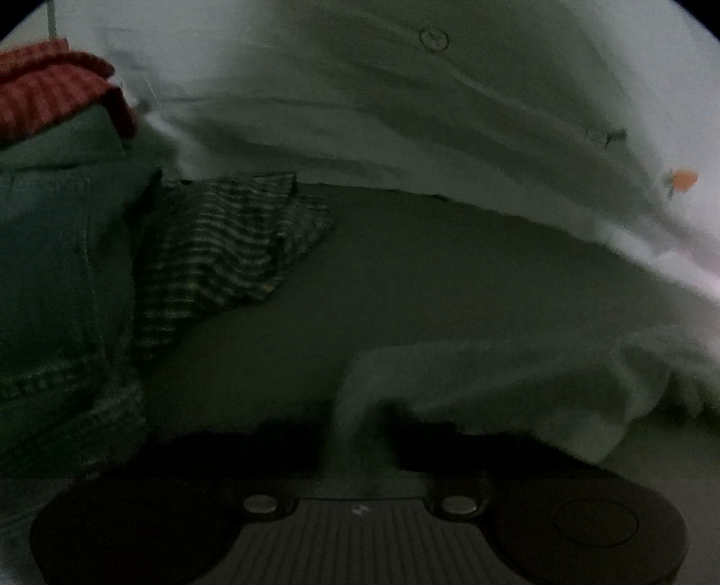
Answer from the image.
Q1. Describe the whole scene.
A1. A dim view from a gripper shows a dark, flat surface with a pile of denim and patterned cloth on the left. A pale sheet of fabric with a few small printed designs hangs or lies across the back, and another pale, sheer-looking piece of material lies at the lower right. Dark parts of the gripper fill the bottom edge.

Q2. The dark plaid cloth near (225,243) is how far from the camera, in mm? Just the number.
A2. 219

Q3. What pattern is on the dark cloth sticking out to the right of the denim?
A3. A checked or plaid pattern

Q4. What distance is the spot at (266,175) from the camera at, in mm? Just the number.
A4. 290

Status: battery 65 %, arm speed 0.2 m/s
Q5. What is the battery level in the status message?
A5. 65 %

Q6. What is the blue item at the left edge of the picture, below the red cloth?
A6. Folded denim, probably jeans

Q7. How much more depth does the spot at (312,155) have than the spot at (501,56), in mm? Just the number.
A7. 135

